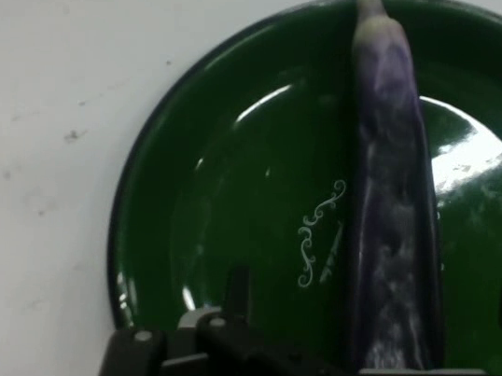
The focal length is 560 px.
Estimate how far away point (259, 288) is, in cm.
25.9
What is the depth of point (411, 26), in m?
0.27
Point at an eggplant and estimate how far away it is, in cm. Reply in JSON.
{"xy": [391, 236], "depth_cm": 22.8}
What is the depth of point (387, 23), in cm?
25.1
